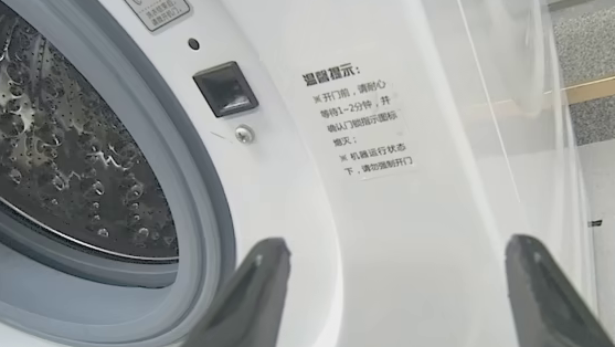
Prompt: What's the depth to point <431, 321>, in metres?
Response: 0.28 metres

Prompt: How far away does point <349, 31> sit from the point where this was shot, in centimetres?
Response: 20 centimetres

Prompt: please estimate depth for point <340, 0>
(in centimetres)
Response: 20 centimetres

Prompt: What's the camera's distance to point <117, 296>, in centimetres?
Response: 49 centimetres

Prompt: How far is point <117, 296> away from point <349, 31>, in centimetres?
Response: 38 centimetres

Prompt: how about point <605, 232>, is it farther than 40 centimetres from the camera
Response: Yes

